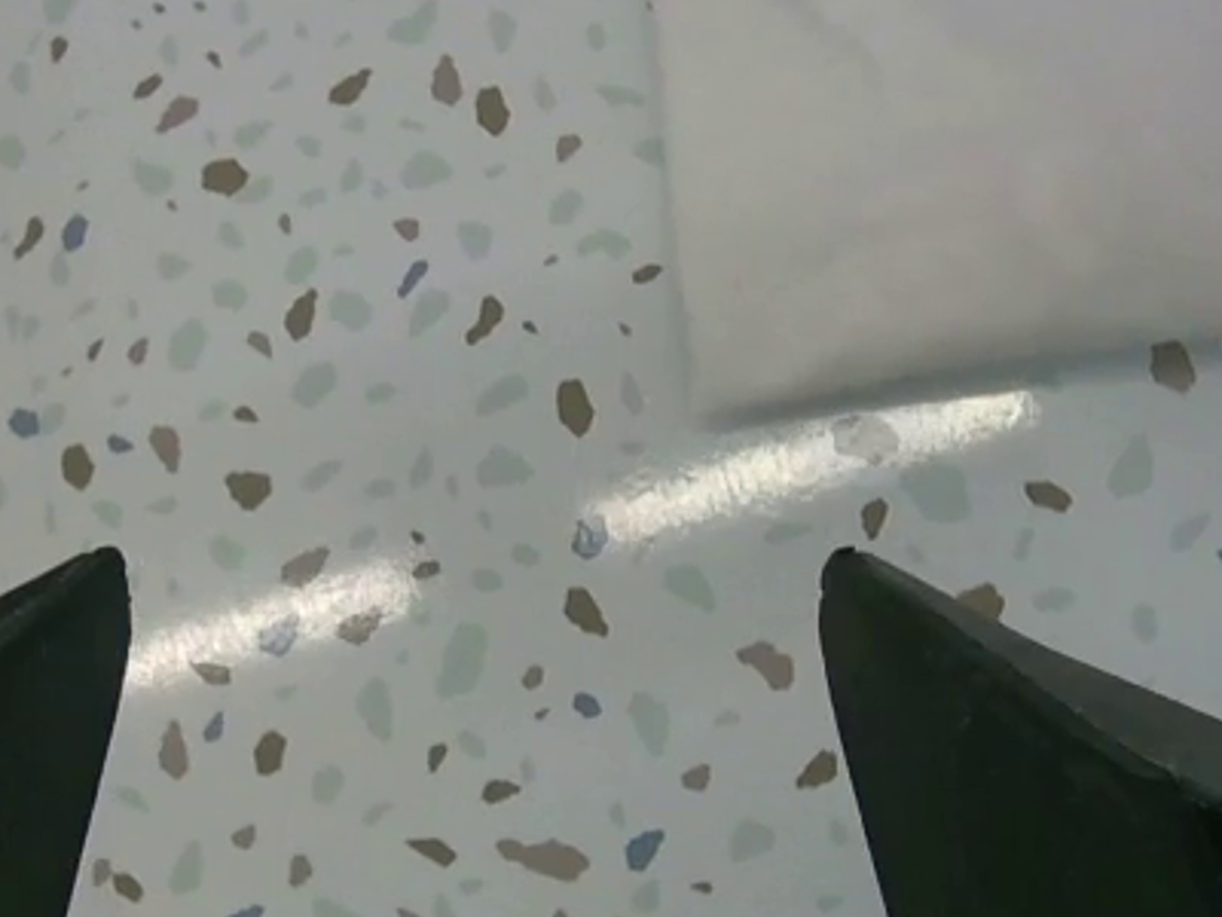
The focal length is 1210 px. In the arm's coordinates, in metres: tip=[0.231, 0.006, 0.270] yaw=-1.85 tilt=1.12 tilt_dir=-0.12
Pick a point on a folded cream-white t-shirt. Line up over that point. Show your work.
Folded cream-white t-shirt: at (1040, 25)
Spot straight below the gripper: (725, 656)
Gap right in the picture: about 0.105 m
Gap up in the picture: about 0.181 m
Picture right, in the arm's axes = (cos(yaw), sin(yaw)) = (cos(-1.85), sin(-1.85)) = (-0.276, -0.961)
Picture up, in the arm's axes = (-sin(yaw), cos(yaw)) = (0.961, -0.276)
Move = gap right * picture right + gap up * picture up = 0.105 * (-0.276, -0.961) + 0.181 * (0.961, -0.276) = (0.145, -0.151) m
New position = tip + move = (0.231, 0.006) + (0.145, -0.151) = (0.376, -0.145) m
Distance to move = sqrt(0.145^2 + (-0.151)^2) = 0.209 m
Lined up before the move (within 0.02 m)? 0.209 >= 0.02, so no
